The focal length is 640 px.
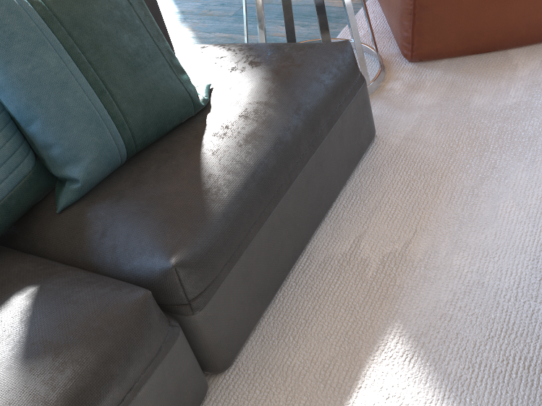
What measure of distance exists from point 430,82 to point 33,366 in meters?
1.72

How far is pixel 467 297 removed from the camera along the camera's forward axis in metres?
1.52

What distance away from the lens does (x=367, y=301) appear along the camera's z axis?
5.14 feet

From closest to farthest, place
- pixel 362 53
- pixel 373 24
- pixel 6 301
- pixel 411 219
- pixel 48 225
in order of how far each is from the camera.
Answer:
1. pixel 6 301
2. pixel 48 225
3. pixel 411 219
4. pixel 362 53
5. pixel 373 24

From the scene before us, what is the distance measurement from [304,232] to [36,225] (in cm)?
67

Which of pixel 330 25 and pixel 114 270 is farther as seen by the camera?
pixel 330 25

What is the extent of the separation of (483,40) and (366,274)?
1.21 m

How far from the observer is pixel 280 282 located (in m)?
1.65

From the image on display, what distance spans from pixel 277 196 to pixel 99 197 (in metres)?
0.42

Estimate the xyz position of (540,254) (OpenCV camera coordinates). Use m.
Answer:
(0.68, 0.13, 1.58)

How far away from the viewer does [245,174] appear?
1.50 metres

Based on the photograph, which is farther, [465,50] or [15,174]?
[465,50]

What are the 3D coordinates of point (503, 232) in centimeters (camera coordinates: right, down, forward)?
(61, 8, 166)

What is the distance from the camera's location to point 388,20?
260 cm

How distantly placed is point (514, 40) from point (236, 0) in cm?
147

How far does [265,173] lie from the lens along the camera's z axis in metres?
1.54

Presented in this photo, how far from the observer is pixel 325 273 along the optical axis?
1.68m

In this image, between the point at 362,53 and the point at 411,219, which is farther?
the point at 362,53

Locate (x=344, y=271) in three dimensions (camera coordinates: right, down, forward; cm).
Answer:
(19, 18, 167)

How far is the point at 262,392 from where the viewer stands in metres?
1.43

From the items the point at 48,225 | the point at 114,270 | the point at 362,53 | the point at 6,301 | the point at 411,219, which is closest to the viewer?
the point at 6,301

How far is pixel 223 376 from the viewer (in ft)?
4.88

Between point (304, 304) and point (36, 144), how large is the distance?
0.73m
